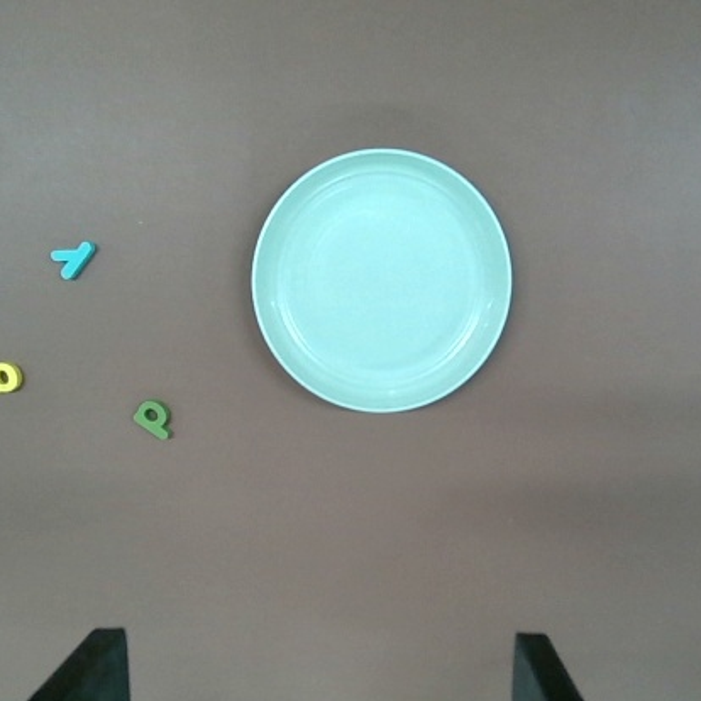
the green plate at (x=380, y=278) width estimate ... 20.0cm
